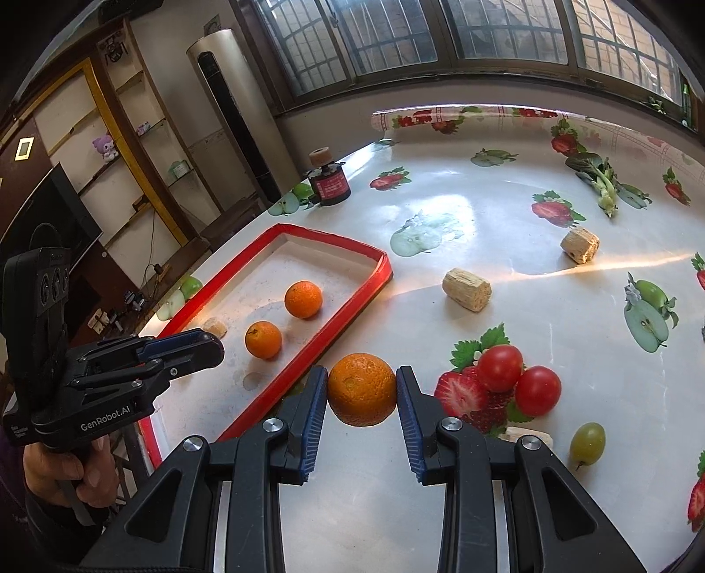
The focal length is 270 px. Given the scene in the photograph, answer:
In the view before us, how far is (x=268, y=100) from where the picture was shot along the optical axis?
61.38 inches

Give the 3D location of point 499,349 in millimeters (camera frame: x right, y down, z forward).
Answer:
(91, 30, 160)

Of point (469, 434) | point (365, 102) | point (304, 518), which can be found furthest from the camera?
point (365, 102)

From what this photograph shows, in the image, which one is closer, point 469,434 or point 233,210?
point 469,434

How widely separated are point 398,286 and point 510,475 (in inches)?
8.26

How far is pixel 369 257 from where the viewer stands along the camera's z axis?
274 millimetres

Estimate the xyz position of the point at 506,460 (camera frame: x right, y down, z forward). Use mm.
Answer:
(45, 48, 65)

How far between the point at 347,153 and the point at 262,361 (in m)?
1.79

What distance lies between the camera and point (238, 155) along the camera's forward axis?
1741 millimetres

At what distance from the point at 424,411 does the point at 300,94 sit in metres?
2.28

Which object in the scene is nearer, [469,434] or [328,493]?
[469,434]

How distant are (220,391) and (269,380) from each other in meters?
0.06

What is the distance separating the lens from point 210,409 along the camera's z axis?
0.22m

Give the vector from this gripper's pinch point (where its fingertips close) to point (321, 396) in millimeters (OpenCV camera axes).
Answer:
(-16, 0, -26)

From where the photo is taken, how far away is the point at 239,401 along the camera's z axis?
8.67 inches

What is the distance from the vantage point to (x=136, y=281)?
157.9cm

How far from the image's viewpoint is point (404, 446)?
162 millimetres

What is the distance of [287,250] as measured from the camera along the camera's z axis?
0.36m

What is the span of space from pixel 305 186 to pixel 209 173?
183.8 cm

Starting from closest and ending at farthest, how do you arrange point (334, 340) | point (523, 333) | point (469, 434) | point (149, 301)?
point (469, 434), point (523, 333), point (334, 340), point (149, 301)

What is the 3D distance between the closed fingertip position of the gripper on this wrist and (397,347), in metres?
0.09

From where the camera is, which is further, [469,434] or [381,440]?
[381,440]

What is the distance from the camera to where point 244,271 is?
352 millimetres

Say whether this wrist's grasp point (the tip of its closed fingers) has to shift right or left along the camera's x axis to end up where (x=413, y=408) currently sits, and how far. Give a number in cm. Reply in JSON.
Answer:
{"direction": "right", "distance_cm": 1.8}

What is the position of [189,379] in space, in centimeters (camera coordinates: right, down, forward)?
(-19.4, 8.6, 25.7)

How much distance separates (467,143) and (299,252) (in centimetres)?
41.0

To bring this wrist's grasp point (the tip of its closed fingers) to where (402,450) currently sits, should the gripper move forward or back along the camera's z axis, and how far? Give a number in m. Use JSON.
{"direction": "forward", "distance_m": 0.031}
